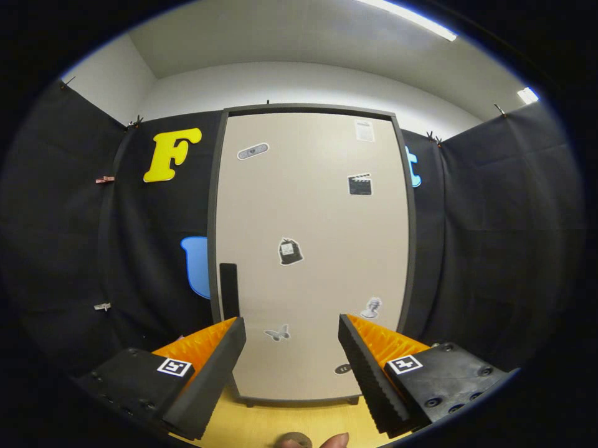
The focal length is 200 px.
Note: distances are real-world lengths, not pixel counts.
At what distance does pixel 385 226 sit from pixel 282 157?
242 mm

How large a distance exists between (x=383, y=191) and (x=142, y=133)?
1.121 meters

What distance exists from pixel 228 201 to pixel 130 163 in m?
0.817

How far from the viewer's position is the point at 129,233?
662mm

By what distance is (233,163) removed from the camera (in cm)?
35.6

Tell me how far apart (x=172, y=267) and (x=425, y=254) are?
1.262 m

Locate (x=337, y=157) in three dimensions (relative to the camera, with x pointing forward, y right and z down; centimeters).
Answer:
(37.0, 7.5, -14.8)

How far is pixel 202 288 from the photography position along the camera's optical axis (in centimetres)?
73.4

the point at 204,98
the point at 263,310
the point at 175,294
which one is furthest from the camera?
the point at 204,98

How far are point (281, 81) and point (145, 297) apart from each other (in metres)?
1.533

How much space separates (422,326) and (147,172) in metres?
1.786

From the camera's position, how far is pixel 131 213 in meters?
0.678

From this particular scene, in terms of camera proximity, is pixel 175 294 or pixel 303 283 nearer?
pixel 303 283

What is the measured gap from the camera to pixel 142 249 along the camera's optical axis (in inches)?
27.02

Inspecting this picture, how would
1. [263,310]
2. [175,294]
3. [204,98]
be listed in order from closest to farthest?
[263,310]
[175,294]
[204,98]

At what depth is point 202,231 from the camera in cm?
76.7

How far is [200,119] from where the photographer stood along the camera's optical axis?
0.789m

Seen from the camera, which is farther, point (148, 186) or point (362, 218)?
point (148, 186)

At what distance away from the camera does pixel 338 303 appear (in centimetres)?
34.4

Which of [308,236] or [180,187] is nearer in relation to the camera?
[308,236]

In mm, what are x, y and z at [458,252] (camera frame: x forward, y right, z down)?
(883, 904, 169)

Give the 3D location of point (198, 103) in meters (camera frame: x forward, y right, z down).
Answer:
(0.849, -0.552, -0.786)

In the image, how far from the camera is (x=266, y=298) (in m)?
0.336
